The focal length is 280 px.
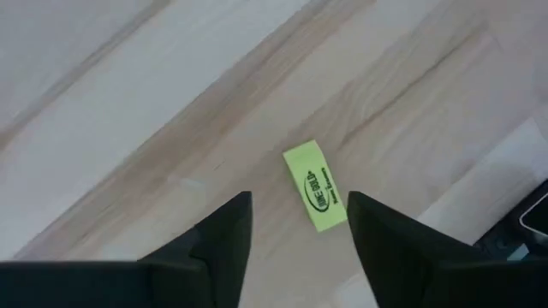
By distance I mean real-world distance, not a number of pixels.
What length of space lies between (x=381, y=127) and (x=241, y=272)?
0.11 meters

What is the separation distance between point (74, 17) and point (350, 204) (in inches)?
5.74

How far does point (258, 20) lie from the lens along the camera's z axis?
0.14 m

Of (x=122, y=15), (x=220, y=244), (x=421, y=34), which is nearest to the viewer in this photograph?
(x=220, y=244)

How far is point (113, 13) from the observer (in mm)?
127

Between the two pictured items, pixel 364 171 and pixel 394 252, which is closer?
pixel 394 252

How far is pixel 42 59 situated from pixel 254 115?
0.327 ft

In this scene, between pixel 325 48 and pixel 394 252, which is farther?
pixel 325 48

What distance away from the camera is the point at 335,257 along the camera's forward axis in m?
0.16

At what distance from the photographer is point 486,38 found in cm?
15.8

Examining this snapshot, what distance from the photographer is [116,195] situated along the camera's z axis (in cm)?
13.8

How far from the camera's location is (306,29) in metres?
0.14

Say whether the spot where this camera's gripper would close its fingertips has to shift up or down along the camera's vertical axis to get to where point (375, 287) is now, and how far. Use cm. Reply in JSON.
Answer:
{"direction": "down", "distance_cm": 2.1}

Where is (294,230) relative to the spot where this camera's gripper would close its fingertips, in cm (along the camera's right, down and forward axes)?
(0.0, 2.2, 4.6)

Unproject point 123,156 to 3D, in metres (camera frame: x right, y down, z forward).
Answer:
(-0.075, 0.000, 0.136)

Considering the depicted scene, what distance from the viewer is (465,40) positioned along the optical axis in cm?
15.6

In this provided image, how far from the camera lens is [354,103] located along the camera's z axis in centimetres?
15.1

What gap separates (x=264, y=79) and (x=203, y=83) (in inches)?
1.20

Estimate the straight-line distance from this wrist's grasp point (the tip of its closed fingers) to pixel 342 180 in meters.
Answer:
0.05

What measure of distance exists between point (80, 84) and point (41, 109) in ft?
0.07

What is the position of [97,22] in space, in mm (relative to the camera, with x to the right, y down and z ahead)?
(-82, -62, 126)

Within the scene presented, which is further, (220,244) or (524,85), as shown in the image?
(524,85)

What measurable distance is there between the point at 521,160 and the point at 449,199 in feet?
0.18

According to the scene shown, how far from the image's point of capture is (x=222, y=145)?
5.62 inches

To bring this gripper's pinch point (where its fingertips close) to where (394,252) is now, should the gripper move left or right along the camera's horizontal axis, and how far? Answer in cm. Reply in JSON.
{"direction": "right", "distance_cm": 2.1}

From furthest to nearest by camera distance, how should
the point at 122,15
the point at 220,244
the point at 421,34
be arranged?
the point at 421,34
the point at 122,15
the point at 220,244

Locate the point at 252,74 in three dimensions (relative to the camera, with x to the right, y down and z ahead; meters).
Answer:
(-0.012, -0.042, 0.140)
